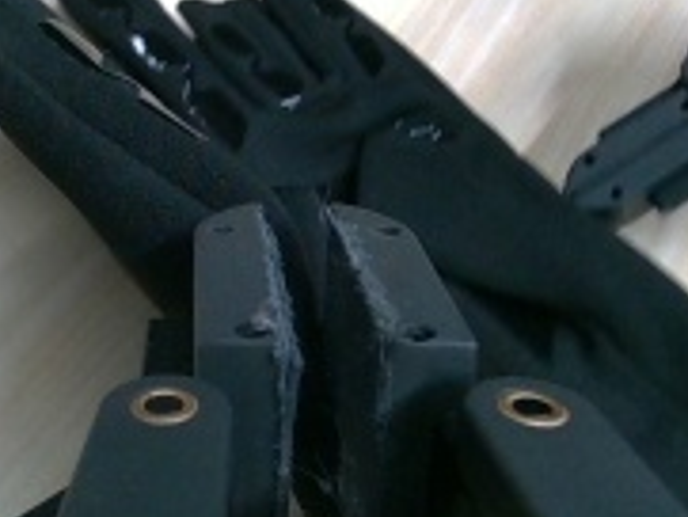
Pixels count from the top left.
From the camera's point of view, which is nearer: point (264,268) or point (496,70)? point (264,268)
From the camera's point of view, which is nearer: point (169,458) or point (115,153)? point (169,458)
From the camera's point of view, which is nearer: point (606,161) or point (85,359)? point (85,359)
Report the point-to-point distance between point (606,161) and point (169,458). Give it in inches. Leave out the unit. 7.4
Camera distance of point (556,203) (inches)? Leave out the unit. 8.7
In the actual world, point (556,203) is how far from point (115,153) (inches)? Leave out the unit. 4.8
